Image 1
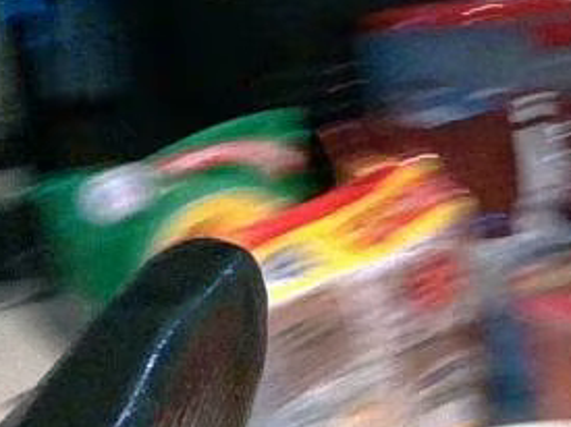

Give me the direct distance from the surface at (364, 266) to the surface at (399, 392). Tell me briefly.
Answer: Just about 54 mm.
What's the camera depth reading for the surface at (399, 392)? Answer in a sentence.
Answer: The camera is 321 mm from the surface at (399, 392).
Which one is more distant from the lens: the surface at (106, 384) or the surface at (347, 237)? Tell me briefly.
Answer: The surface at (347, 237).
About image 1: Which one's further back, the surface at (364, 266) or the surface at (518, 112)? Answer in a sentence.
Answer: The surface at (518, 112) is further.
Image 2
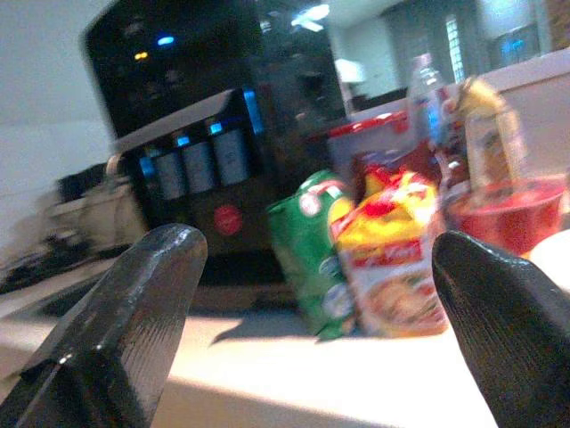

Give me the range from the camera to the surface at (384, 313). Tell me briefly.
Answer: About 332 mm.
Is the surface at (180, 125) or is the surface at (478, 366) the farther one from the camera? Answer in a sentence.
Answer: My answer is the surface at (180, 125).
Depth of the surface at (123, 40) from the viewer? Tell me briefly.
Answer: About 490 mm.
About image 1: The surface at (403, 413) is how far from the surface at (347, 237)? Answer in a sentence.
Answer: They're about 72 mm apart.
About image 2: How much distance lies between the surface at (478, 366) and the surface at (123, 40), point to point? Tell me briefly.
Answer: Estimated: 559 mm.
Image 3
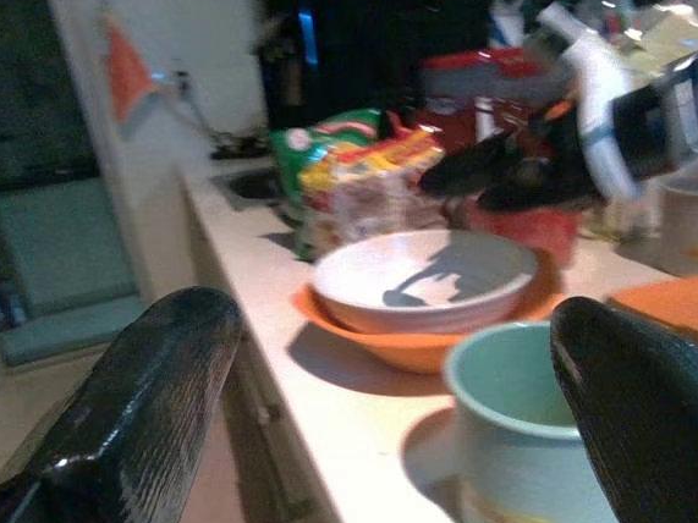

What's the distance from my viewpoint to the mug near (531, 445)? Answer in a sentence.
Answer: The depth is 181 mm.
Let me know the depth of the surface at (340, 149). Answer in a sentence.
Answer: It's 570 mm away.
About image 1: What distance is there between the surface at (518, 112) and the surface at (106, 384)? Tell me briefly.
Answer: Looks like 435 mm.
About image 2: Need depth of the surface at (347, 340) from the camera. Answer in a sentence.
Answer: The depth is 352 mm.
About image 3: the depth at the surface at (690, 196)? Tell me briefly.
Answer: Somewhere near 424 mm.
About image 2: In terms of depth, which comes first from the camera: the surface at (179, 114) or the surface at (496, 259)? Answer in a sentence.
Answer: The surface at (496, 259) is nearer the lens.
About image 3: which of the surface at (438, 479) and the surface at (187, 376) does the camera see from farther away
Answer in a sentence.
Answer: I think the surface at (438, 479).
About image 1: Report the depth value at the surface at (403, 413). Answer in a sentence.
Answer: It's roughly 324 mm from the lens.
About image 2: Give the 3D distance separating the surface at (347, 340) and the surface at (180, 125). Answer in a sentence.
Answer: That's roughly 337 mm.
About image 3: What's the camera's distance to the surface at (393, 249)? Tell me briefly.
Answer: Depth: 435 mm.
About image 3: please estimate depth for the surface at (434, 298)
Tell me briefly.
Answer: 419 mm, roughly.
